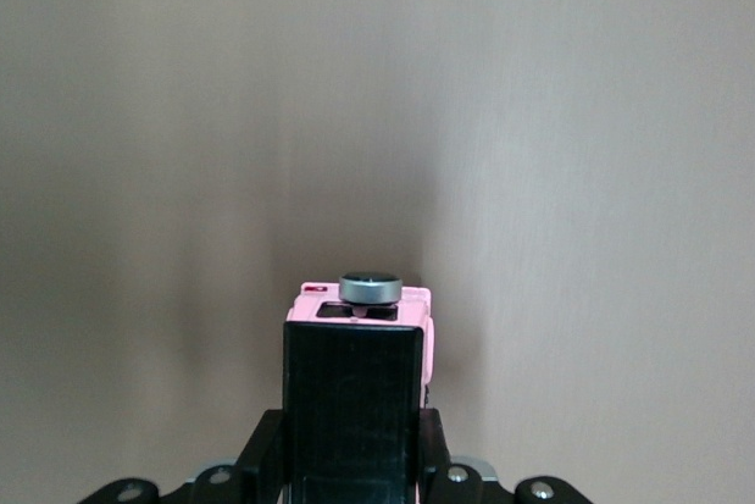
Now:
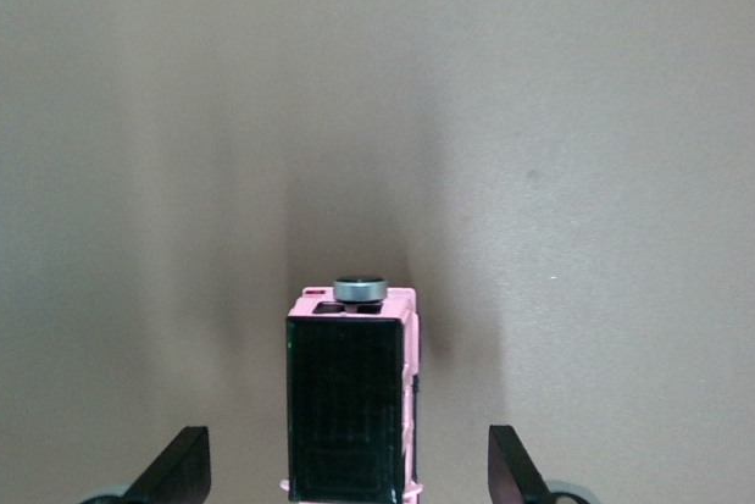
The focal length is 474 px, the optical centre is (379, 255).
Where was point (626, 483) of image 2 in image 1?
[685, 170]
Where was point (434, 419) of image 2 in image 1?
[462, 82]
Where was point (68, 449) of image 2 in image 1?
[5, 116]
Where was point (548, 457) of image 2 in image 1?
[595, 134]
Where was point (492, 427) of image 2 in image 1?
on the gripper
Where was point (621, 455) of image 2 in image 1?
[683, 134]
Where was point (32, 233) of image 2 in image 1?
out of view
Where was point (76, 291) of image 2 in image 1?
out of view
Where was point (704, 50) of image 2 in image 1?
out of view
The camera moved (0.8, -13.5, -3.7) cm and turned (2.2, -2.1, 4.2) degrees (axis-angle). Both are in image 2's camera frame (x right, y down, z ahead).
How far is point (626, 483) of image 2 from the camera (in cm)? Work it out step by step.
Match in image 1: (685, 170)
Lens distortion: small
Without the rotation = (685, 170) rotated by (-2.2, 2.1, -4.2) degrees = (701, 164)
Shift in y = 164 − 483 = -319 px
Pixels from centre = 164 − 255 = -91 px
Depth = (focal length × move down − pixels from centre × move ahead) ÷ shift = (474 × (-13.5) − (-91) × (-3.7)) ÷ (-319) = (-6399 − 336.7) ÷ (-319) = -6735.7 ÷ (-319) = 21.1 cm
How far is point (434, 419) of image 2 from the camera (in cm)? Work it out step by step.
Match in image 1: (462, 82)
Lens distortion: small
Without the rotation = (462, 82) rotated by (-2.2, 2.1, -4.2) degrees = (467, 95)
Shift in y = 95 − 419 = -324 px
Pixels from centre = 95 − 255 = -160 px
Depth = (focal length × move down − pixels from centre × move ahead) ÷ shift = (474 × (-13.5) − (-160) × (-3.7)) ÷ (-324) = (-6399 − 592) ÷ (-324) = -6991 ÷ (-324) = 21.6 cm
